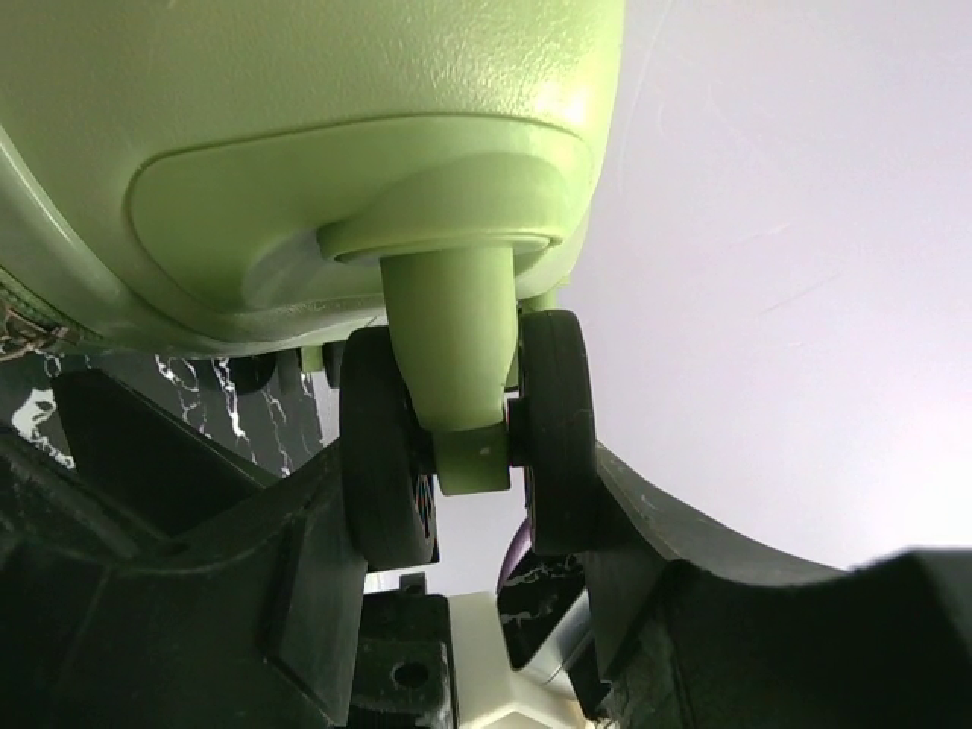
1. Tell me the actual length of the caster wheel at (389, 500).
About 1.9 inches.
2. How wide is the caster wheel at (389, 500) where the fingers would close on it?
About 0.7 inches.
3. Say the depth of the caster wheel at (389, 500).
About 4.4 inches.
